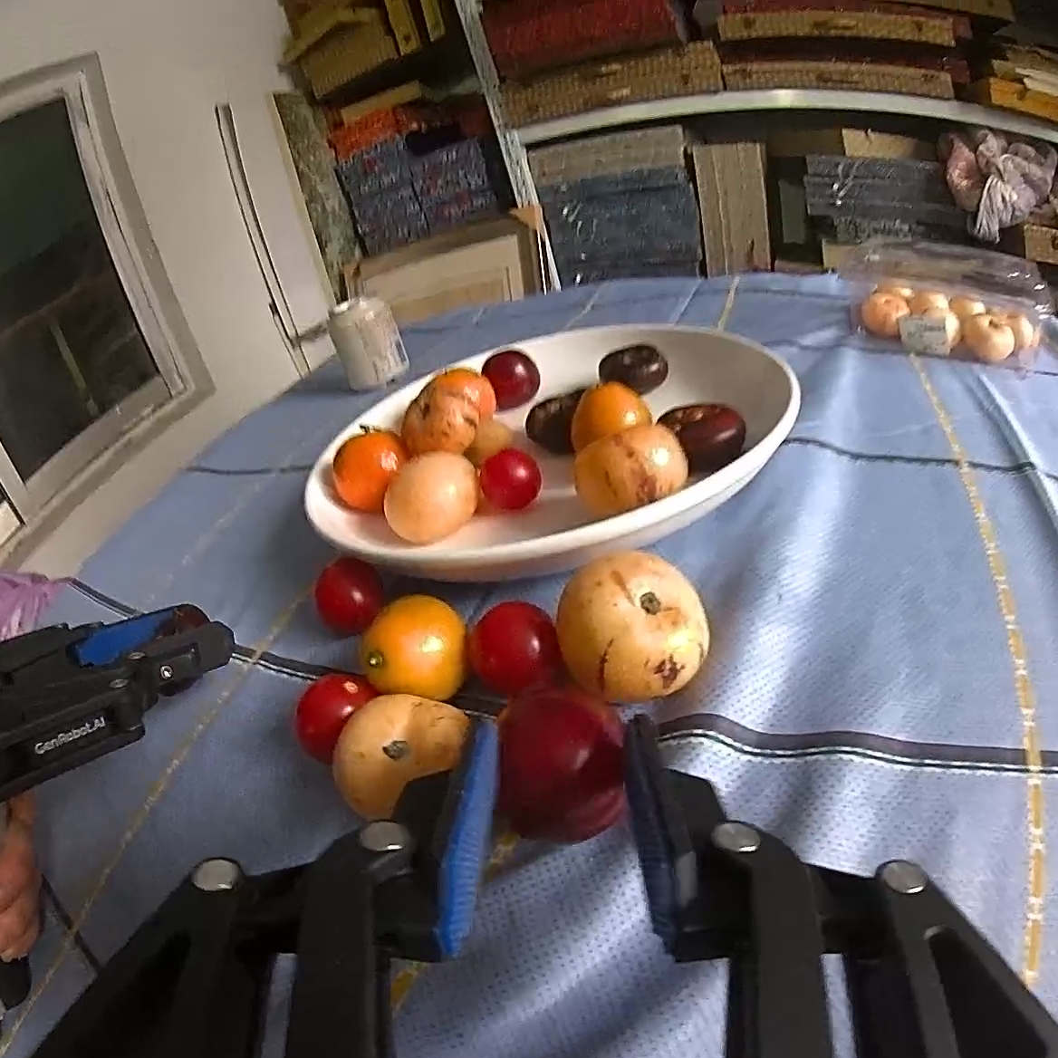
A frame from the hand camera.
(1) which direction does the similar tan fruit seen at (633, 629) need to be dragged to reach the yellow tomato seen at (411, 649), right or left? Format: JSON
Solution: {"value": "left"}
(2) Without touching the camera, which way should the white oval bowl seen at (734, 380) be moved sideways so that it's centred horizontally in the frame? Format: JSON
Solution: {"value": "left"}
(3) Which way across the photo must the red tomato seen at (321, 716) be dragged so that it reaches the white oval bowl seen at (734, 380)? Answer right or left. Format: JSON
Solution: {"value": "right"}
